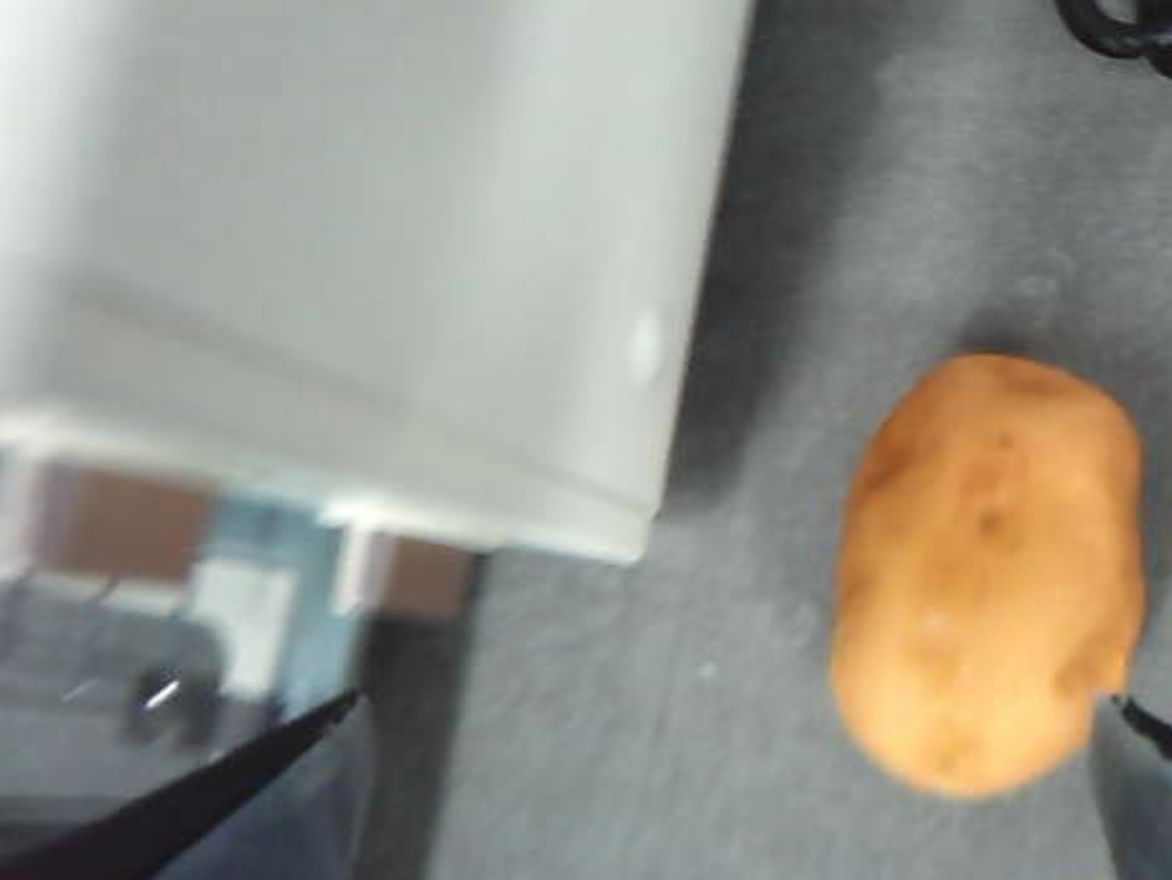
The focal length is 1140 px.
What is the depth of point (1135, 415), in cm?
27.6
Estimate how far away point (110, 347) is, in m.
0.119
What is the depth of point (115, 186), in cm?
11.6
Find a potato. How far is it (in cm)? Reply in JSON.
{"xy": [990, 576], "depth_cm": 22.6}
